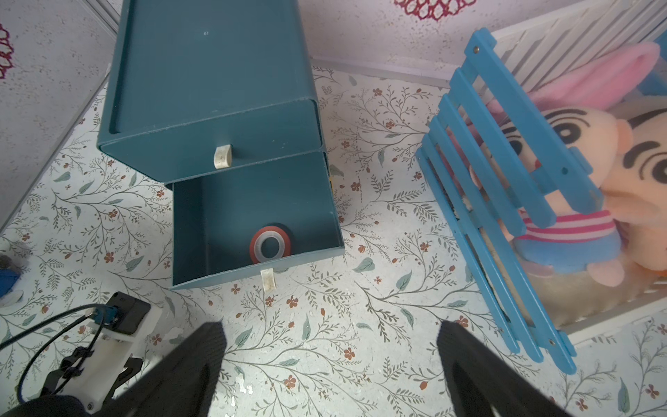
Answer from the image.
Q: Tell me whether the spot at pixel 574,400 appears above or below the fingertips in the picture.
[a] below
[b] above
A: a
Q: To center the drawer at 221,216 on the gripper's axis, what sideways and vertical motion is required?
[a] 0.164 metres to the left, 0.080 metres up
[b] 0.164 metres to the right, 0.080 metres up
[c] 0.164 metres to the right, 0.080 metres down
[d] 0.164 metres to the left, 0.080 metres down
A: d
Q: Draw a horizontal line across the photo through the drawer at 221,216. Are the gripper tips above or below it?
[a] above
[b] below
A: b
